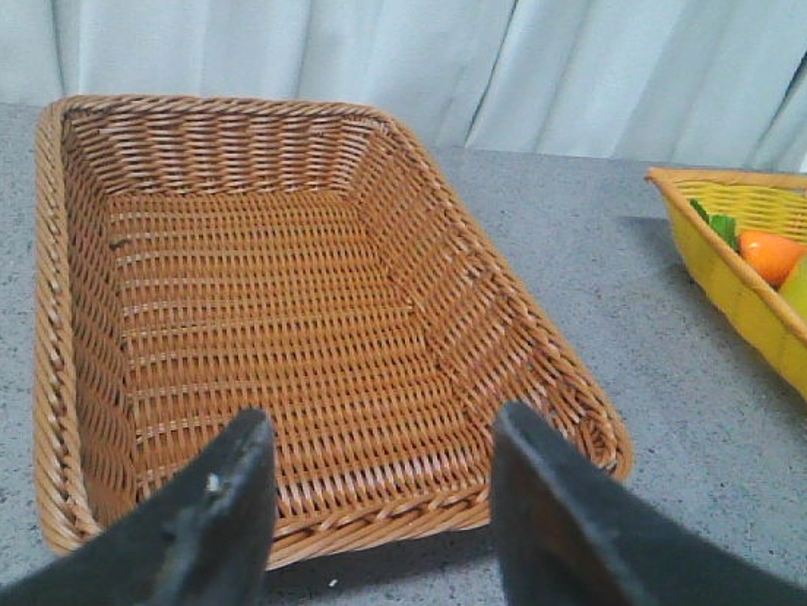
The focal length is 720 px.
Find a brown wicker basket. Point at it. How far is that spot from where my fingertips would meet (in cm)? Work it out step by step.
Where the fingertips would meet: at (380, 490), depth ≈ 11.6 cm
Brown wicker basket: at (307, 529), depth ≈ 25.1 cm
Forward = object depth - fingertip depth = 25.1 - 11.6 = 13.5 cm
Right of the fingertips ≈ -2.6 cm
Down from the fingertips ≈ 5.1 cm
Total distance = √(forward² + right² + down²) = √(13.5² + (-2.6)² + 5.1²) = 14.7 cm
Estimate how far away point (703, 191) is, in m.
0.58
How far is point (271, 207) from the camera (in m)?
0.49
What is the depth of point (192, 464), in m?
0.09
